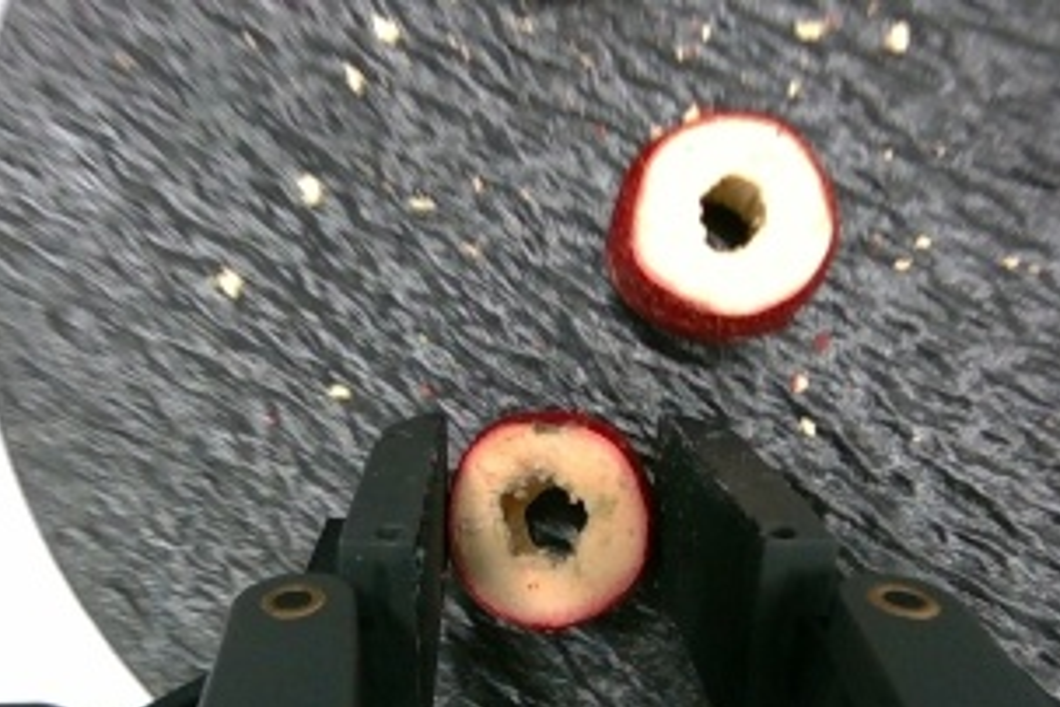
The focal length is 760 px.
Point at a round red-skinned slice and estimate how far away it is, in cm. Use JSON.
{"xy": [547, 498], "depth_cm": 9.3}
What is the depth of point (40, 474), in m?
0.13
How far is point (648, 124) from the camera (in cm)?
12.0
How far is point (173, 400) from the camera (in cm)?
13.1
